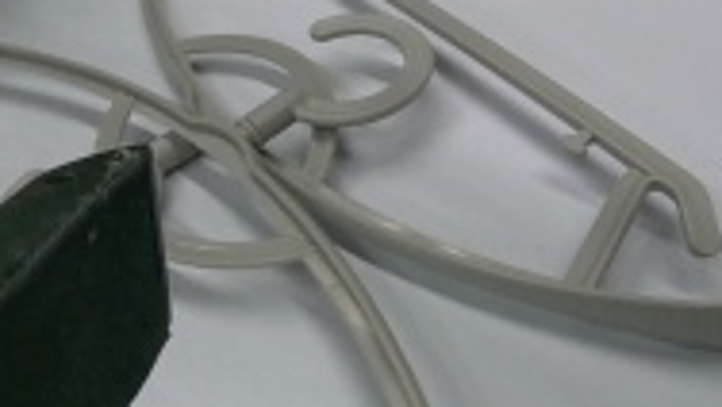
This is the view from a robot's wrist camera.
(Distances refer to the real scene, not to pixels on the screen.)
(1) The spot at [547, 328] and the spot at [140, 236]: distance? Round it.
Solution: It's about 18 centimetres.
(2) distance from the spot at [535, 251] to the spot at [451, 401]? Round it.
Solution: I'd say 6 centimetres.
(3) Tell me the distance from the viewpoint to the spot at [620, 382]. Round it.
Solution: Looks like 24 centimetres.
